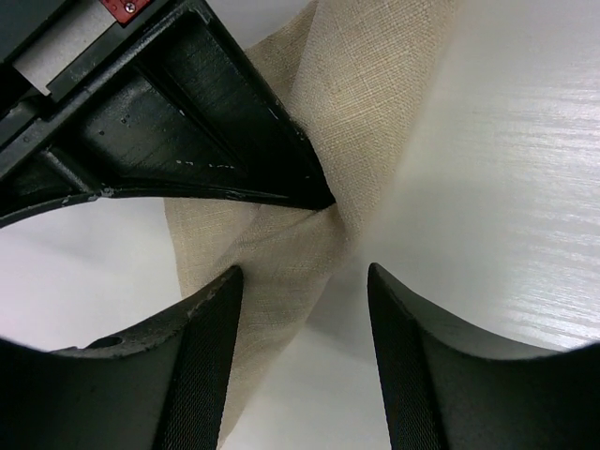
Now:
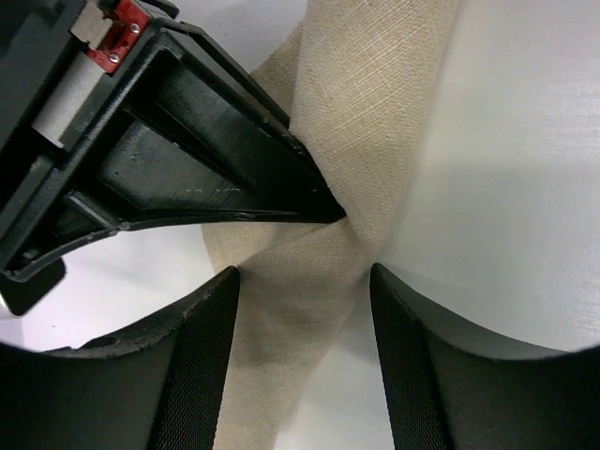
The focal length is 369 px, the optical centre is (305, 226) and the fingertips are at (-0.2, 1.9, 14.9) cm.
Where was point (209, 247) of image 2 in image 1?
[171, 222]
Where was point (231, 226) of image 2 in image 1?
[198, 202]
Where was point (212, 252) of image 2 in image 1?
[174, 228]
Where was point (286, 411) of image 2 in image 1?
[252, 392]
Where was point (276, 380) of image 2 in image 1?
[247, 364]
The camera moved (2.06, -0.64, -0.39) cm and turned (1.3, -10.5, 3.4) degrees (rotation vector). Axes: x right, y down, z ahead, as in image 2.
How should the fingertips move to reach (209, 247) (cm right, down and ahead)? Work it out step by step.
In image 1: (171, 222)
Lens distortion: small
Without the rotation = (171, 222) rotated by (-1.3, 10.5, -3.4) degrees = (244, 236)
Shift in x = 244 - 209 = 35 px
Pixels from centre = 244 - 305 = -61 px
Depth = (focal length × move right - pixels from centre × move ahead) / shift = (369 × 2.06 - (-61) × (-0.39)) / 35 = (760.14 - 23.79) / 35 = 736.35 / 35 = 21.0 cm
Right of the camera = (x - centre x) × depth / focal length = (209 - 305) × 21.0 / 369 = -5.5 cm
Down from the camera = (y - centre y) × depth / focal length = (247 - 226) × 21.0 / 369 = 1.2 cm
From the fingertips = (right, down, depth) - fingertips = (-5.5, 1.2, 21.0) - (-0.2, 1.9, 14.9) = (-5.3, -0.7, 6.1) cm
If I closed now, would that point be between the fingertips? no
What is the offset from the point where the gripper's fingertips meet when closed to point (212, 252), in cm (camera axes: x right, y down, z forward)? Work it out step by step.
In image 1: (174, 228)
Lens distortion: small
Without the rotation = (174, 228) rotated by (-1.3, 10.5, -3.4) degrees = (247, 242)
Shift in x = 247 - 212 = 35 px
Pixels from centre = 247 - 305 = -58 px
Depth = (focal length × move right - pixels from centre × move ahead) / shift = (369 × 2.06 - (-58) × (-0.39)) / 35 = (760.14 - 22.62) / 35 = 737.52 / 35 = 21.1 cm
Right of the camera = (x - centre x) × depth / focal length = (212 - 305) × 21.1 / 369 = -5.3 cm
Down from the camera = (y - centre y) × depth / focal length = (252 - 226) × 21.1 / 369 = 1.5 cm
From the fingertips = (right, down, depth) - fingertips = (-5.3, 1.5, 21.1) - (-0.2, 1.9, 14.9) = (-5.1, -0.4, 6.2) cm
If I closed now, would that point be between the fingertips? no
